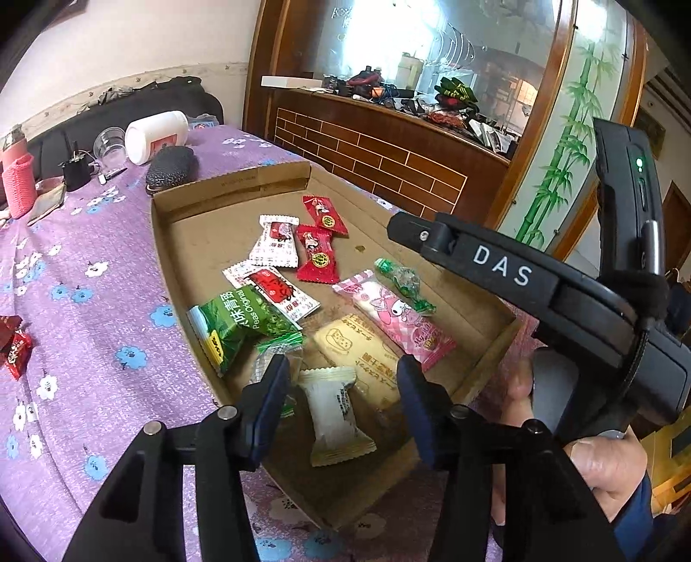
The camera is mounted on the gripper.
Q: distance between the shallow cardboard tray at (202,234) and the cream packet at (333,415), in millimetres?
209
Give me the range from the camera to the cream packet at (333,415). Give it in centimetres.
12.7
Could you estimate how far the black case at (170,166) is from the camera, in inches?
10.5
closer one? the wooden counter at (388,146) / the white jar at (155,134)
white jar
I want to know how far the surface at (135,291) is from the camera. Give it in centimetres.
16.9
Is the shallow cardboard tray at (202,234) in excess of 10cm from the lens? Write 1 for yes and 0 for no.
1
